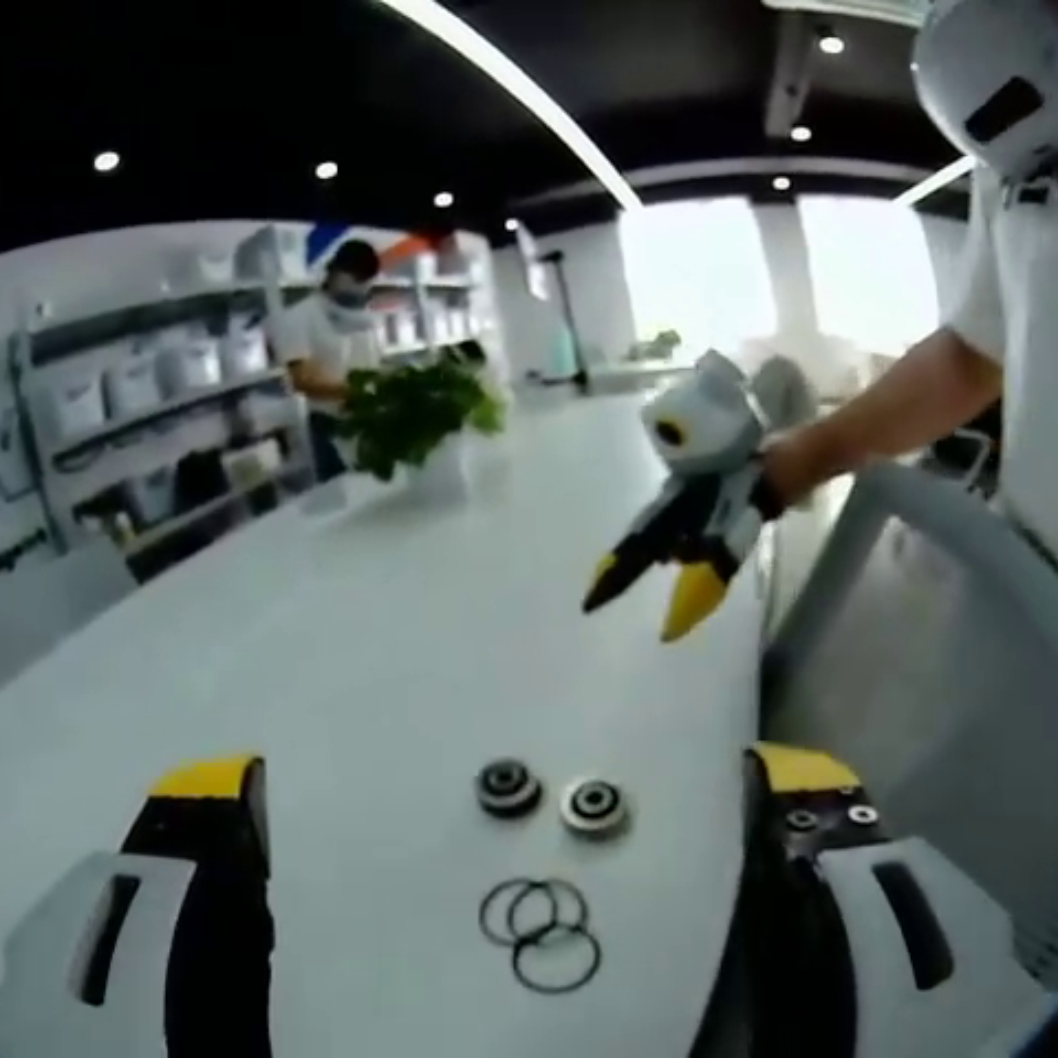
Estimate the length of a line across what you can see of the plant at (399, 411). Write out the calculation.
Physical span: about 29.0 cm
Edges: (347, 435), (478, 377)
Span in the image = sqrt((478 - 347)^2 + (435 - 377)^2) = 143 px
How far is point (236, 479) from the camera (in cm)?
229.5
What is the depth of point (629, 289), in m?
4.64
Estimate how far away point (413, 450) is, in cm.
89.5
